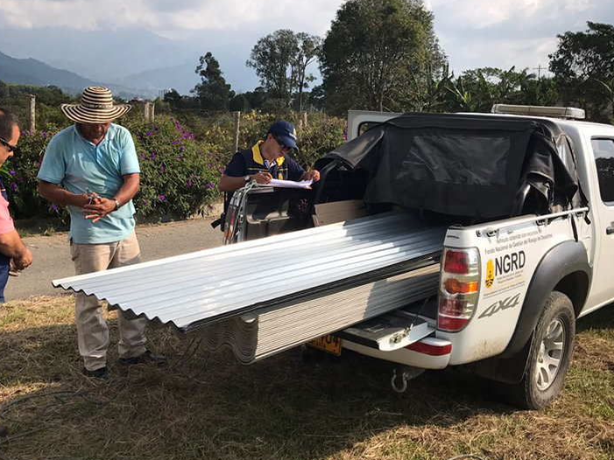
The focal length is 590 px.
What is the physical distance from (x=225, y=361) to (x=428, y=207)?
6.63 feet

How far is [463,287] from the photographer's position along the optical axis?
10.3 feet

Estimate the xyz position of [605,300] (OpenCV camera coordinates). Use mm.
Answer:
(2340, 553, 4865)

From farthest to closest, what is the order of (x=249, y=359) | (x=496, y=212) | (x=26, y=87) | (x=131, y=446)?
(x=26, y=87)
(x=496, y=212)
(x=131, y=446)
(x=249, y=359)

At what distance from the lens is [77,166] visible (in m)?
4.03

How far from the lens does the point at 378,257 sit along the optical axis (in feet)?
12.4

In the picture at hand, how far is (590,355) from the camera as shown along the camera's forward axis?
5.23 metres

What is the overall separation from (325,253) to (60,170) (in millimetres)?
1947

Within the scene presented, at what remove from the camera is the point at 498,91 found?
1462 inches

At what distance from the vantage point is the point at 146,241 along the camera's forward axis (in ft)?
29.5

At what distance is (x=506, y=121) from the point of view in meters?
4.51

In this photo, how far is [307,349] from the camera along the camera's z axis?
4.22 metres

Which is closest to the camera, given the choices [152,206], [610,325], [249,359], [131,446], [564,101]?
[249,359]

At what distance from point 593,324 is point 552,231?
2701 mm

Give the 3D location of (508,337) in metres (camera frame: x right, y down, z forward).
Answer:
(1.16, 0.62, 3.54)

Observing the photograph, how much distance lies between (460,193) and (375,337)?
171 centimetres

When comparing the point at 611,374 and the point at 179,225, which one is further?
the point at 179,225

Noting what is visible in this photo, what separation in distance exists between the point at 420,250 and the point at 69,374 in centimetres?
275

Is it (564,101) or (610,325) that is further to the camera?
(564,101)

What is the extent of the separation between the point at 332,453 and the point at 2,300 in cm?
209

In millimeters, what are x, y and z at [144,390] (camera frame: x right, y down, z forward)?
(-1160, 1152, 4173)

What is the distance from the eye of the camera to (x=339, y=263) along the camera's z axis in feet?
11.7

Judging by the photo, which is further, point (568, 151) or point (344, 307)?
point (568, 151)
